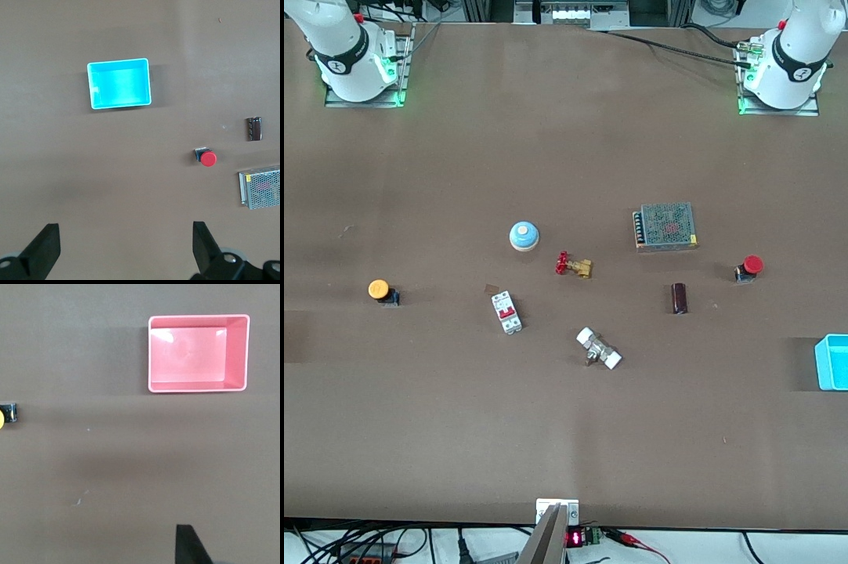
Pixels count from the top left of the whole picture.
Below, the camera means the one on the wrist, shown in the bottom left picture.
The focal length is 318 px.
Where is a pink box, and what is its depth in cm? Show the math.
Position in the image: (199, 354)
Endpoints: (148, 354), (248, 353)
Apparent size = √((248 − 148)² + (354 − 353)²) = 100 px
Actual size ≈ 15.3 cm
Distance from the camera = focal length × actual size ÷ apparent size = 318 × 15.3 ÷ 100 = 48.7 cm
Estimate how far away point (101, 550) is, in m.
0.590
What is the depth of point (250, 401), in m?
0.538
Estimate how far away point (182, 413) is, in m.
0.544
